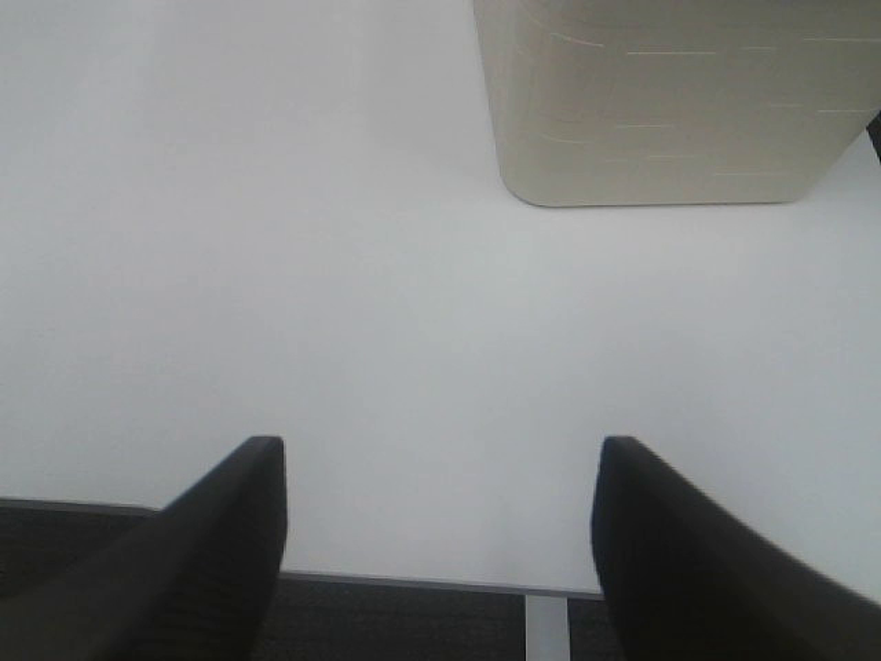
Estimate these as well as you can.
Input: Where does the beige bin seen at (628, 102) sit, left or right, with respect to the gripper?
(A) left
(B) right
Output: (B) right
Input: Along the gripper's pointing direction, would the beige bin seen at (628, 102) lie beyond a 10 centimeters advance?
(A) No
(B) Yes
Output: (B) Yes
